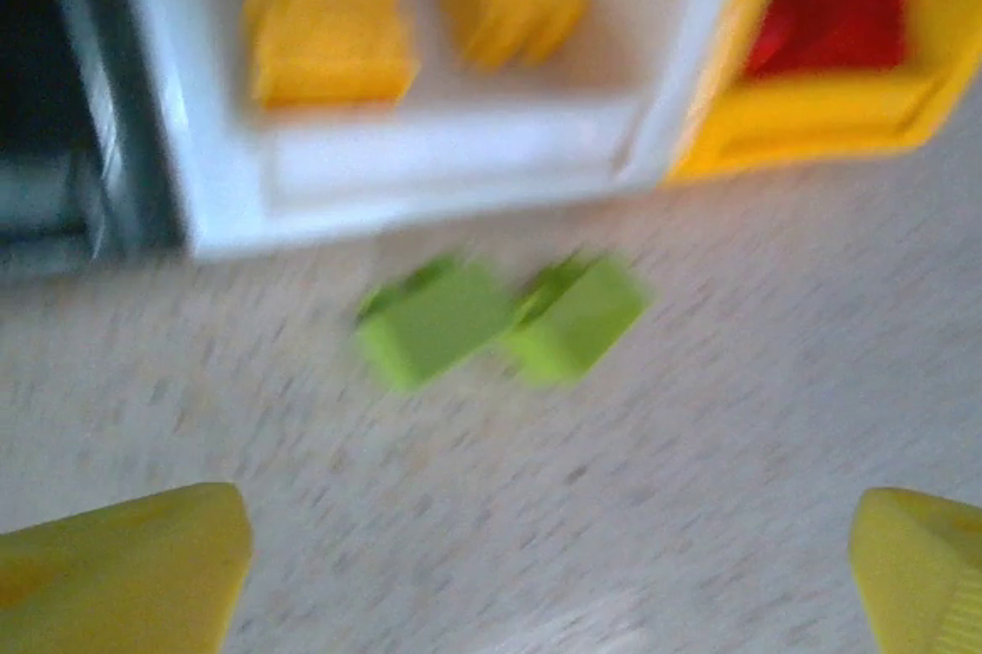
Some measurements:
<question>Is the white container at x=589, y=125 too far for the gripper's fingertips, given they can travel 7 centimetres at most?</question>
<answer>yes</answer>
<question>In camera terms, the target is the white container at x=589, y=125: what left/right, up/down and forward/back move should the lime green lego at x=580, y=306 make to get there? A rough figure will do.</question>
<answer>right: 0 centimetres, then up: 5 centimetres, then back: 0 centimetres</answer>
